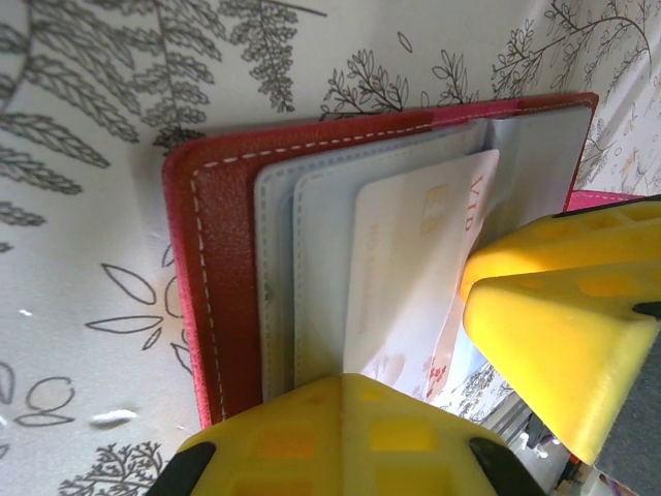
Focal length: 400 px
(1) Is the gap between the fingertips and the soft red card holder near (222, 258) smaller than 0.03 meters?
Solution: no
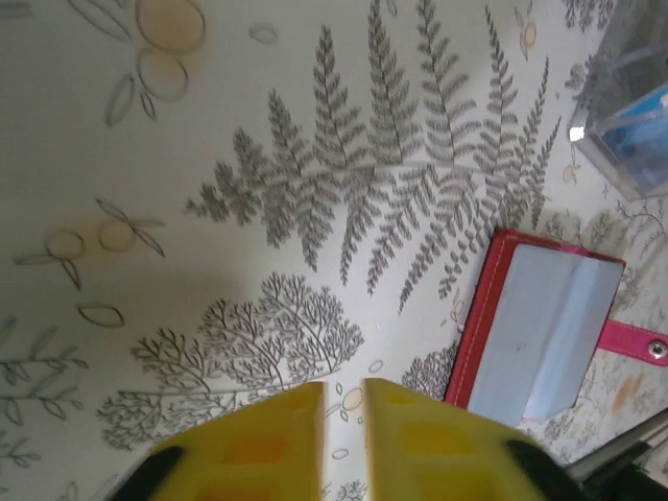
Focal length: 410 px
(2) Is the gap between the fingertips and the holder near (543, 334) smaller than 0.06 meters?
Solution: no
